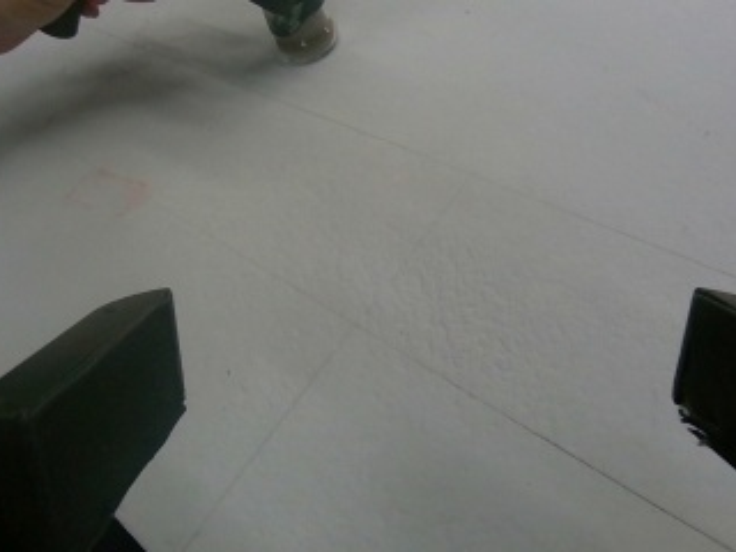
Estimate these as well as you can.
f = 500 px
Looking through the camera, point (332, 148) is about twenty-six centimetres away.
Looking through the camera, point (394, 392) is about nineteen centimetres away.
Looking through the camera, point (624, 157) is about twenty-two centimetres away.
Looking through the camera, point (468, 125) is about twenty-five centimetres away.
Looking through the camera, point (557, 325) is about nineteen centimetres away.
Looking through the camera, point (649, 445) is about sixteen centimetres away.
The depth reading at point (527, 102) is twenty-five centimetres.
